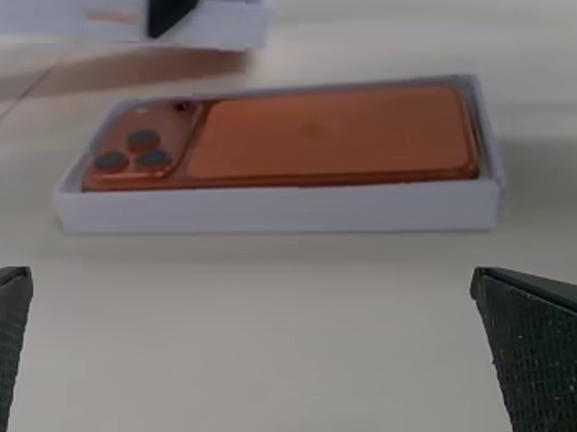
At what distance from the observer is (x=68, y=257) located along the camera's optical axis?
0.856 feet

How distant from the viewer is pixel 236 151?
0.276m

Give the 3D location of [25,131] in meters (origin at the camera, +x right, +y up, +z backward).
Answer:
(-0.151, 0.049, -0.361)

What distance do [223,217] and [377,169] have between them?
0.062m

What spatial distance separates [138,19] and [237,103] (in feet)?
0.362

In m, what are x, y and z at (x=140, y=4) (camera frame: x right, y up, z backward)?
(-0.086, 0.124, -0.374)

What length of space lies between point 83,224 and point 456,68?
0.699 feet

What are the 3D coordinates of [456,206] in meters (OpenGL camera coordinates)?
(0.060, 0.003, -0.246)

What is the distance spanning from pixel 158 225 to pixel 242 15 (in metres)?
0.168

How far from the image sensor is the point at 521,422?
0.094 meters

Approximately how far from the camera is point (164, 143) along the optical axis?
28.7cm

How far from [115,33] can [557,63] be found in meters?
0.243

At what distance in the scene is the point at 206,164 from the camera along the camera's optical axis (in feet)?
0.886

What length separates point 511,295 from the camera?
0.096 m

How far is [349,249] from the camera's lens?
0.812 feet

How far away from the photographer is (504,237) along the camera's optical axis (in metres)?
0.245

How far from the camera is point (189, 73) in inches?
15.56

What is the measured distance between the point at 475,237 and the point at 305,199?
6.2cm
